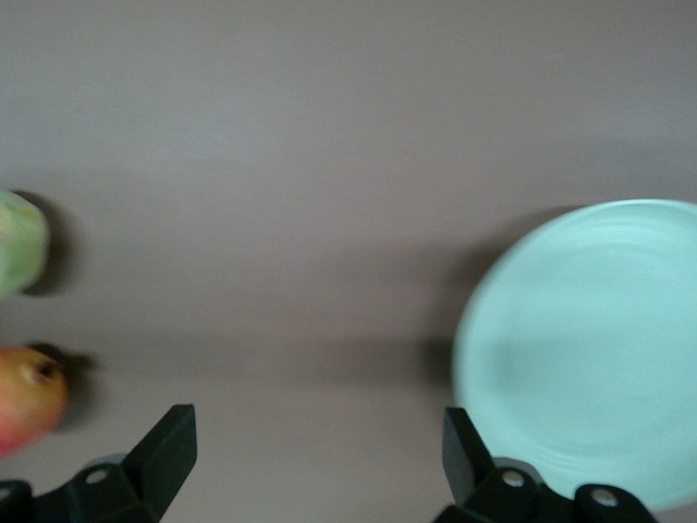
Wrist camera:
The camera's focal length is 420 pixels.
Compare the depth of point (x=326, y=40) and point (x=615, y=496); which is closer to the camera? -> Point (x=615, y=496)
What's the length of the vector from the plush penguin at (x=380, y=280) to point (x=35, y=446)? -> Not found
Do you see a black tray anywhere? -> No
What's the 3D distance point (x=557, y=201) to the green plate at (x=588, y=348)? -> Roughly 11.0 cm
